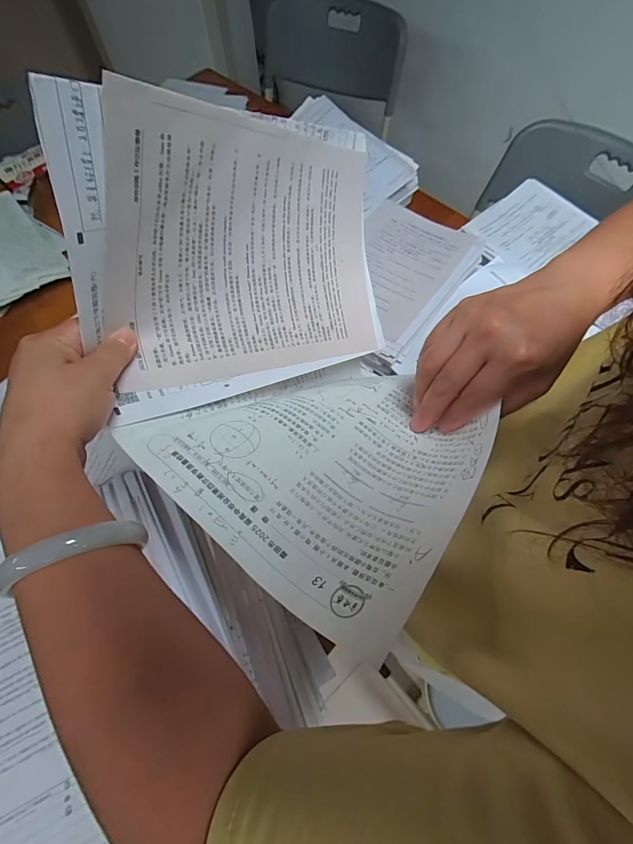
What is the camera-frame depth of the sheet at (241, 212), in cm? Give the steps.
Edge pixels: (124, 76), (124, 392)
True size parallel to the image plane ≈ 26.6 cm
Size in pixels = 392 - 76 = 316 px
Focal length ≈ 380 px
Distance = focal length * true size / size in pixels = 380 * 26.6 / 316 = 32.0 cm
